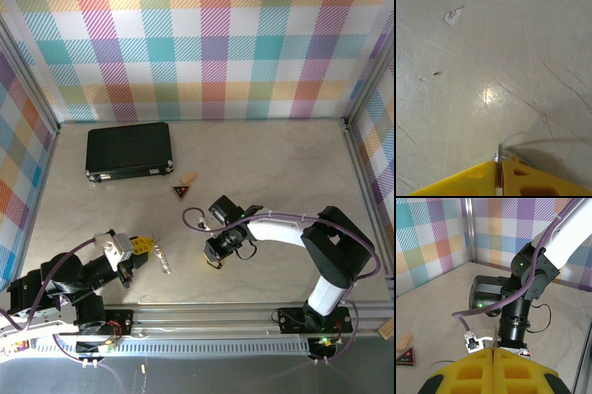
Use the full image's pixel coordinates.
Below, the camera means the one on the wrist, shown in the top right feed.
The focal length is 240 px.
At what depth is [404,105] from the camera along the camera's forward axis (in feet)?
0.417

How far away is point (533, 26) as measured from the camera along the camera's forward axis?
0.085 m

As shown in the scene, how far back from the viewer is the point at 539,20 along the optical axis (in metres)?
0.083

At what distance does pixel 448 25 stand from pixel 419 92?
0.039m

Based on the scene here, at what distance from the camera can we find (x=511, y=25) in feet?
0.290

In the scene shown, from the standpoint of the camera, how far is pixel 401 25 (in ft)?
0.375

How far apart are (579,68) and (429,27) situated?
0.223 ft

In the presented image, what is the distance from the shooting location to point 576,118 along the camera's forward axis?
0.282ft

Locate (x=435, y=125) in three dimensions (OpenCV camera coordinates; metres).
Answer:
(-0.029, 0.014, 0.120)

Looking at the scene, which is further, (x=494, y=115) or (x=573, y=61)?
(x=494, y=115)

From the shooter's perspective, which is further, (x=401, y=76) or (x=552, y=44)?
(x=401, y=76)

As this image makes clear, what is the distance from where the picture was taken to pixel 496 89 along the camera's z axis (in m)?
0.098

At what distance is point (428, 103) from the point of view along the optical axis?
0.388 feet

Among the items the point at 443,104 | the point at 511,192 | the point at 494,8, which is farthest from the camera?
the point at 443,104

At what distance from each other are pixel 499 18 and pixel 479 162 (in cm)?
6.6

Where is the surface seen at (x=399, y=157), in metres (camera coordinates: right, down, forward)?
(-0.055, 0.035, 0.139)

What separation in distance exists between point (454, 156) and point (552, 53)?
2.75 inches
